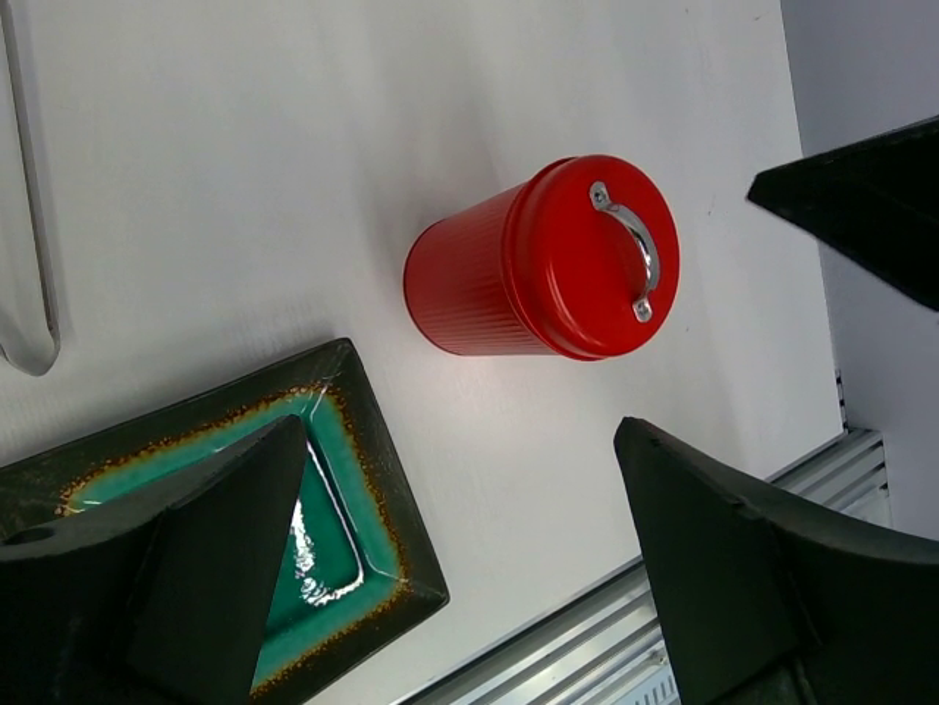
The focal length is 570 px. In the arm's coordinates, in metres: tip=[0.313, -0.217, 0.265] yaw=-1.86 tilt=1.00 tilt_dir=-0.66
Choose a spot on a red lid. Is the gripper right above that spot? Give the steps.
Red lid: at (575, 260)
Where the gripper would land: (278, 397)
Error right in the image ≈ 0.111 m
Error up in the image ≈ 0.072 m
Image right, in the arm's axes = (cos(yaw), sin(yaw)) = (cos(-1.86), sin(-1.86)) = (-0.285, -0.958)
Image up, in the arm's axes = (-sin(yaw), cos(yaw)) = (0.958, -0.285)
Move = error right · image right + error up · image up = 0.111 · (-0.285, -0.958) + 0.072 · (0.958, -0.285) = (0.037, -0.127) m
New position = tip + move = (0.313, -0.217) + (0.037, -0.127) = (0.350, -0.344) m
Distance to move = √(0.037² + (-0.127)²) = 0.132 m
Lined up (within 0.02 m)? 0.132 ≥ 0.02, so no
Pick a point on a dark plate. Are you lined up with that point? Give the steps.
Dark plate: at (360, 579)
Where the gripper would land: (278, 397)
Error right in the image ≈ 0.058 m
Error up in the image ≈ -0.125 m
Image right, in the arm's axes = (cos(yaw), sin(yaw)) = (cos(-1.86), sin(-1.86)) = (-0.285, -0.958)
Image up, in the arm's axes = (-sin(yaw), cos(yaw)) = (0.958, -0.285)
Move = error right · image right + error up · image up = 0.058 · (-0.285, -0.958) + (-0.125) · (0.958, -0.285) = (-0.136, -0.020) m
New position = tip + move = (0.313, -0.217) + (-0.136, -0.020) = (0.177, -0.237) m
Distance to move = √((-0.136)² + (-0.020)²) = 0.137 m
Lined up (within 0.02 m)? 0.137 ≥ 0.02, so no
